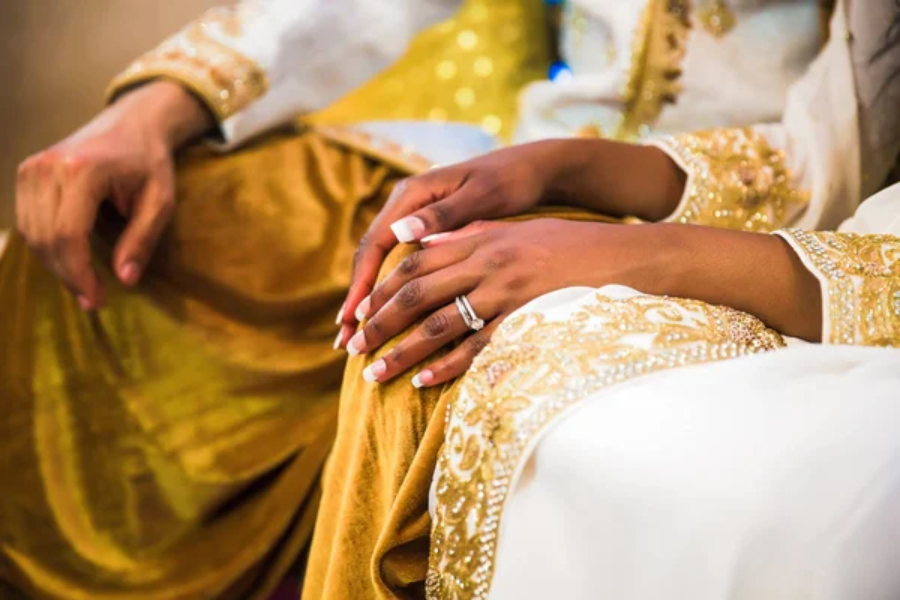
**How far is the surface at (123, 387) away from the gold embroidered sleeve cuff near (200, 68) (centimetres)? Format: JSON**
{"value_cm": 24.4}

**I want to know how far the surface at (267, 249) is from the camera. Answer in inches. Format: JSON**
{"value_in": 37.6}

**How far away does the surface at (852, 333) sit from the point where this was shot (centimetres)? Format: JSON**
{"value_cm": 69.4}

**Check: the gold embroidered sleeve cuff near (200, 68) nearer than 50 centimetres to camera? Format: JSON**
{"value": false}

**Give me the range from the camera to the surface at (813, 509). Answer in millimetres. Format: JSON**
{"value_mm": 588}

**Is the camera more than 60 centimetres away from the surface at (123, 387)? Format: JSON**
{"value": true}

